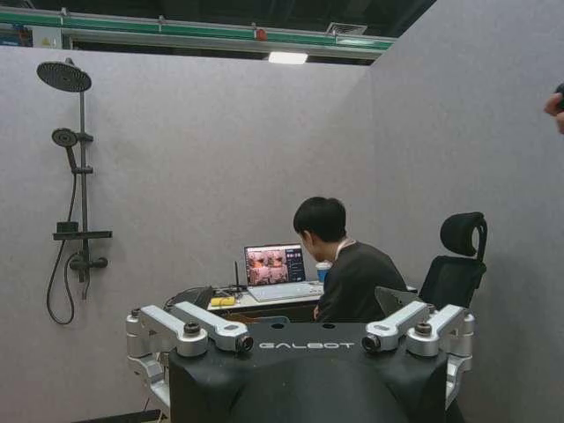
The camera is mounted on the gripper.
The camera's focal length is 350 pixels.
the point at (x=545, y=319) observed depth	123 cm
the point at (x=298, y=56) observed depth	456 cm
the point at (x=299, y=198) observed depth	221 cm
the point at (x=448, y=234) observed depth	132 cm
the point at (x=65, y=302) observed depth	193 cm
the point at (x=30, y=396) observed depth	188 cm
